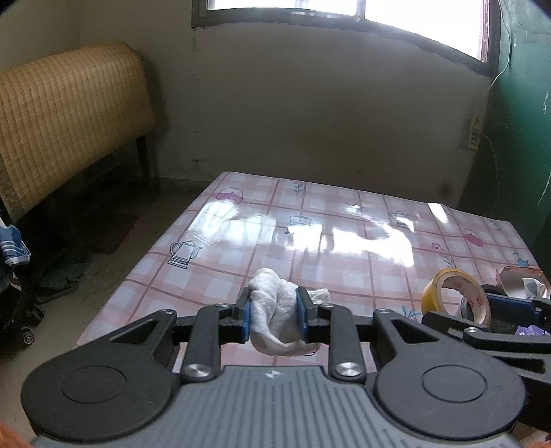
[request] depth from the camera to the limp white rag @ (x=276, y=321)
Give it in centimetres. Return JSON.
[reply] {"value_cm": 12.1}
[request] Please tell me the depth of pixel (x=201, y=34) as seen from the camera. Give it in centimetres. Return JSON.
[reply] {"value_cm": 82.3}
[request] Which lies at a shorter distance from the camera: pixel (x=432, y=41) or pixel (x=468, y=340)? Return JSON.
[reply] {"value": "pixel (x=468, y=340)"}
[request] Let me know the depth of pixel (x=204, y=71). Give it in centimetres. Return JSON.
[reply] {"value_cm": 93.4}
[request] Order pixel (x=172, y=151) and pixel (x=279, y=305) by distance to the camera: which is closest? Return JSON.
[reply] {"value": "pixel (x=279, y=305)"}
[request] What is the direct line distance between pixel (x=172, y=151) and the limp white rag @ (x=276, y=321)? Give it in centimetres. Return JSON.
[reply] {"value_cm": 128.4}
